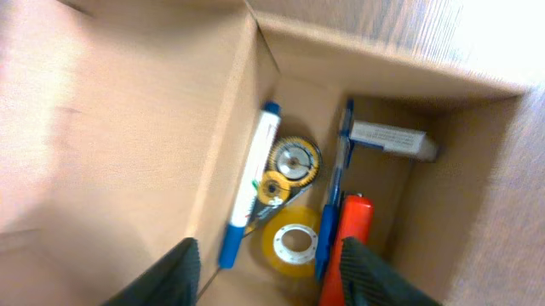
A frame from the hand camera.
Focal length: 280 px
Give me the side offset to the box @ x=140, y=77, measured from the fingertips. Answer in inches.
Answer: 3.2 to the left
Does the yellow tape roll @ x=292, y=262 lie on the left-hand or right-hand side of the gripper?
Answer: right
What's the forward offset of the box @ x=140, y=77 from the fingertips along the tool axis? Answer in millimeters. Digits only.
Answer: 103
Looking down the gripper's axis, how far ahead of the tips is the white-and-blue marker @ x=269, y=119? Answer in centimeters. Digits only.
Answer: 13.0
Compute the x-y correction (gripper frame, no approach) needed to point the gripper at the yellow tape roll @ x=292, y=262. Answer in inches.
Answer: 0.7 to the right, 4.3 down
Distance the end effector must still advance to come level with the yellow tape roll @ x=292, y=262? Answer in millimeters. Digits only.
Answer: 96
